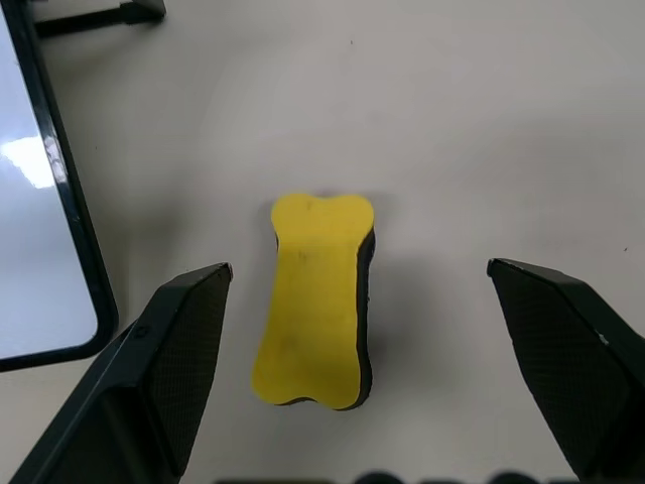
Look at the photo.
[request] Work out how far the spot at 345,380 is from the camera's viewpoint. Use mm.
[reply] 115 mm
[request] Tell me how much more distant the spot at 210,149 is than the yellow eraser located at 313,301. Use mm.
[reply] 37 mm
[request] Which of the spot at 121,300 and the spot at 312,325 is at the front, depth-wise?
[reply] The spot at 312,325
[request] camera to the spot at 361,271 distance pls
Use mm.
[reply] 130 mm
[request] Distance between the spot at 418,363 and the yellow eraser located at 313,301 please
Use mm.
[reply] 39 mm
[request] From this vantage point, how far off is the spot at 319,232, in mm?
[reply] 134 mm
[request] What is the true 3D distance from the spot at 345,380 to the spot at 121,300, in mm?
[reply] 87 mm
